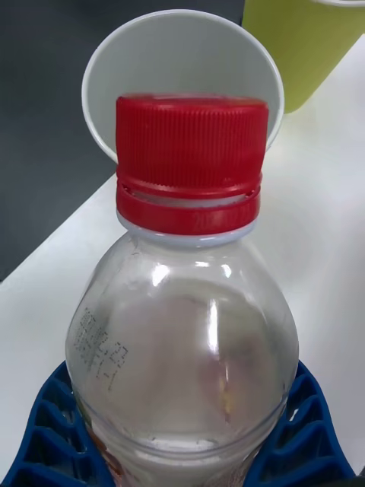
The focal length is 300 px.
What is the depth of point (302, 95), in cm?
52.6
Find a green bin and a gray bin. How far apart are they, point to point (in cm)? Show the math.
Green bin: pixel (299, 46), depth ~ 40.8 cm
Gray bin: pixel (182, 68), depth ~ 38.8 cm
Gap in the image plane ~ 16.7 cm
Depth gap = 40.8 - 38.8 = 2.0 cm
Straight-line distance = sqrt(gap in the image plane**2 + depth gap**2) = sqrt(16.7**2 + 2.0**2) = 16.8 cm
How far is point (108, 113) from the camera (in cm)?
35.8
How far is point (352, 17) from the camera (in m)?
0.360
